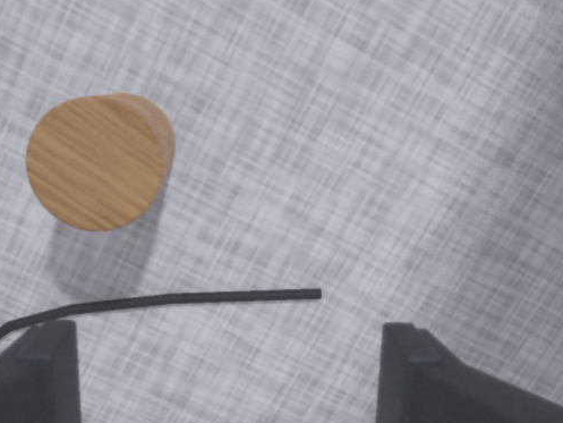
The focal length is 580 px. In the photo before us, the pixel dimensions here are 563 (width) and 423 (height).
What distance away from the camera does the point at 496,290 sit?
0.813 ft

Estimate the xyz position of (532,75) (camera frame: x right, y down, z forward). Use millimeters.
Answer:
(96, -52, 230)

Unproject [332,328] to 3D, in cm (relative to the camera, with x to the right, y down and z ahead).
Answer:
(2.1, 4.9, 24.3)

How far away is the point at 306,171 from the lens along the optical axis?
227 mm

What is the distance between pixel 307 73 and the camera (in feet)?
0.719

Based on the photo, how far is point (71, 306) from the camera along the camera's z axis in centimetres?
22.4

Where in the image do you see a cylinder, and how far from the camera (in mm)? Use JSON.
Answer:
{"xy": [100, 159], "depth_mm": 158}

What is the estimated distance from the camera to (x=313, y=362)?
9.66 inches

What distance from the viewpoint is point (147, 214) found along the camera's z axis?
0.224 metres

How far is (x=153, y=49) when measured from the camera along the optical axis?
211mm

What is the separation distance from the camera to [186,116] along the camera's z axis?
0.713ft
